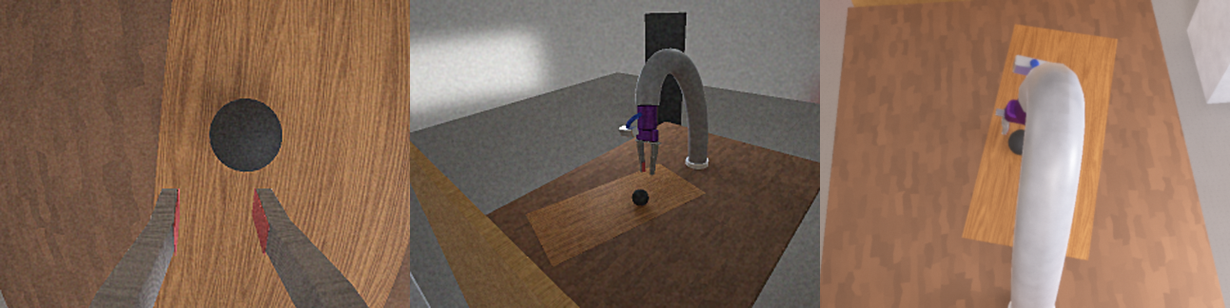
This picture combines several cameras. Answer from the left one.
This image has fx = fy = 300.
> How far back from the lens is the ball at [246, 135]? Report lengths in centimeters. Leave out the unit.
20.0
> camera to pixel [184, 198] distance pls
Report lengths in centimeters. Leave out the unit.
27.7
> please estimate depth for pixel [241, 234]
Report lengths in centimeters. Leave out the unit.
27.1
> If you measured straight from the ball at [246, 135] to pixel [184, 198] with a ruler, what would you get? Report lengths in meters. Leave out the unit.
0.106
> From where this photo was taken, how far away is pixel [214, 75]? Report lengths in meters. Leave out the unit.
0.254
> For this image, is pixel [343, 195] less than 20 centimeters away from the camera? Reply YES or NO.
NO
